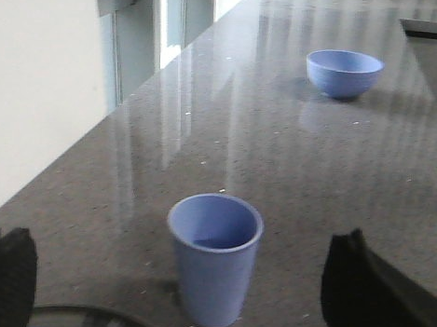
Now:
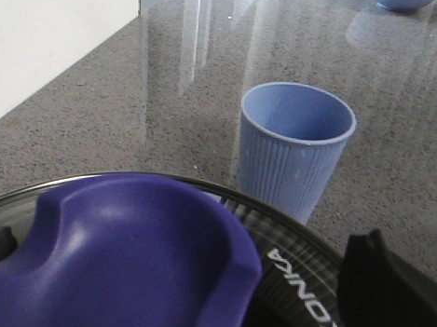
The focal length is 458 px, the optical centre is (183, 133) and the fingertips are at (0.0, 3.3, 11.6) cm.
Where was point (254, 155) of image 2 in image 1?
[182, 258]
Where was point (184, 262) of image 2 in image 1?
out of view
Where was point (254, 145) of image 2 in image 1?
[181, 251]
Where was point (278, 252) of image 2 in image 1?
out of view
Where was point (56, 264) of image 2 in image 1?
out of view
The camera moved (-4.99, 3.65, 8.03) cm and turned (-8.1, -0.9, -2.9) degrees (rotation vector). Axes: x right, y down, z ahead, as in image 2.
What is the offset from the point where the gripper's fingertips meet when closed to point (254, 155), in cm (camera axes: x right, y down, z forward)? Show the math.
In image 1: (182, 258)
Lens distortion: small
Corrected for the turn = (182, 258) rotated by (8.1, 0.9, 2.9) degrees = (185, 191)
Parallax in x = 185 - 254 = -69 px
Pixels from centre = 185 - 183 = 2 px
Depth = (focal length · move right - pixels from centre · move ahead) / parallax = (458 · (-4.99) - 2 · 8.03) / (-69) = (-2285.42 - 16.06) / (-69) = -2301.48 / (-69) = 33.4 cm
Right of the camera = (x - centre x) · depth / focal length = (254 - 183) · 33.4 / 458 = 5.2 cm
Down from the camera = (y - centre y) · depth / focal length = (155 - 133) · 33.4 / 458 = 1.6 cm
Offset = (right, down, depth) - fingertips = (5.2, 1.6, 33.4) - (0.0, 3.3, 11.6) = (5.2, -1.7, 21.8) cm
If I closed now, would that point be between the fingertips? no
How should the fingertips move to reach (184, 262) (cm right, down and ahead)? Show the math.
In image 1: out of view, so can't triangulate
Estimated depth ≈ 10.4 cm
Right of the camera = (x - centre x) · depth / focal length = (184 - 183) · 10.4 / 458 = 0.0 cm
Down from the camera = (y - centre y) · depth / focal length = (262 - 133) · 10.4 / 458 = 2.9 cm
Offset = (right, down, depth) - fingertips = (0.0, 2.9, 10.4) - (0.0, 3.3, 11.6) = (0.0, -0.4, -1.2) cm
If I closed now, would that point be between the fingertips? yes
